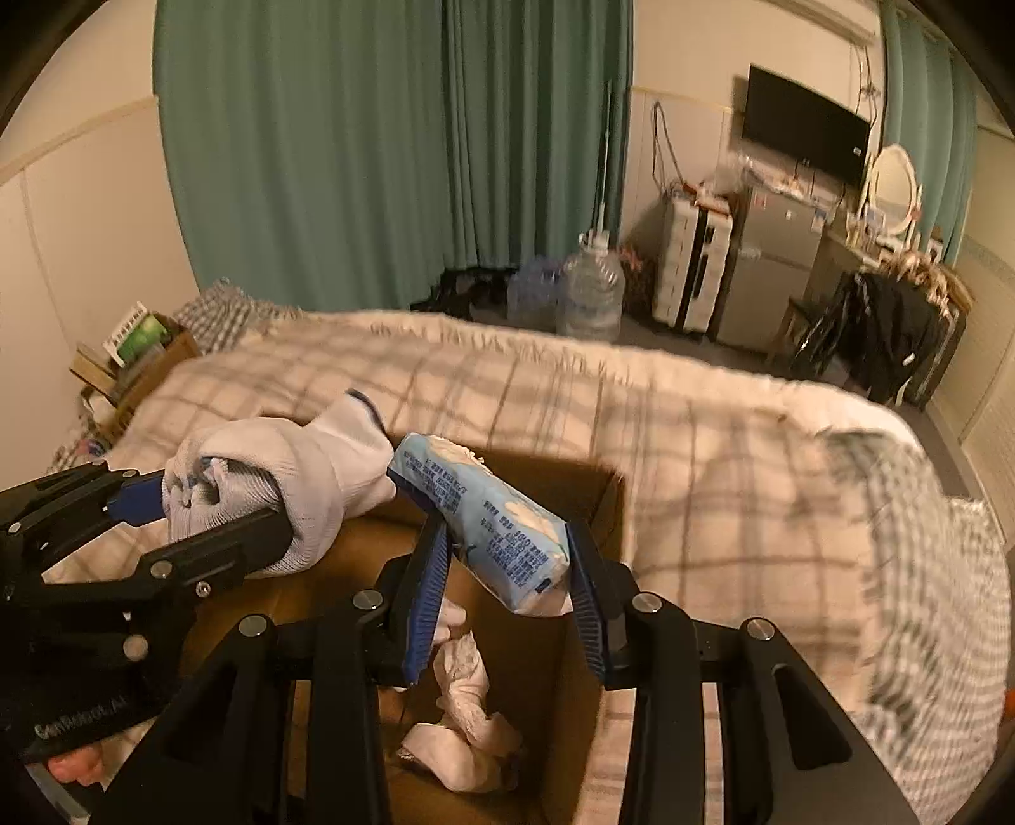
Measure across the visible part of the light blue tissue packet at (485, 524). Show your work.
Real span ≈ 2.7 cm
Opposite edges: (455, 555), (519, 492)
Span in the image = √((519 − 455)² + (555 − 492)²) = 90 px
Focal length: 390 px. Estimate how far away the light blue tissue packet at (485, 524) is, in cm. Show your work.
Depth = focal length × real span ÷ span in the image = 390 × 2.7 ÷ 90 = 11.7 cm
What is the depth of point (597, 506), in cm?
20.5
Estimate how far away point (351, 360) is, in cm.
37.9
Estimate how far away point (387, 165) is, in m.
1.284
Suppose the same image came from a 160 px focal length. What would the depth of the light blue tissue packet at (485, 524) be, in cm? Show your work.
Depth = focal length × real span ÷ span in the image = 160 × 2.7 ÷ 90 = 4.8 cm
